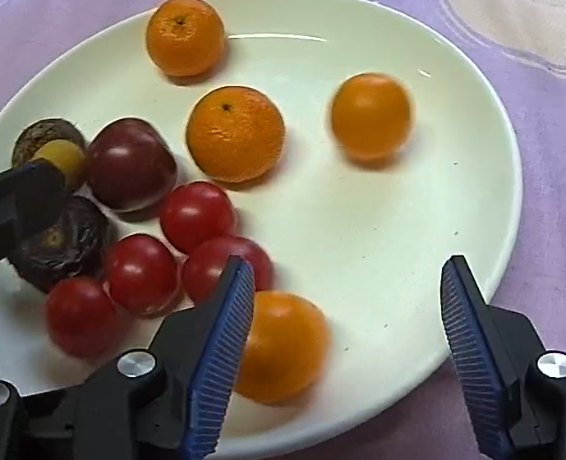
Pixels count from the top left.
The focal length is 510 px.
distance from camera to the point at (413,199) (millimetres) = 210
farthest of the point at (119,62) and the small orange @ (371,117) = point at (119,62)
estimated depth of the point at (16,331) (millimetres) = 184
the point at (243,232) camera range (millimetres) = 214
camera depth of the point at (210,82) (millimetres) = 274
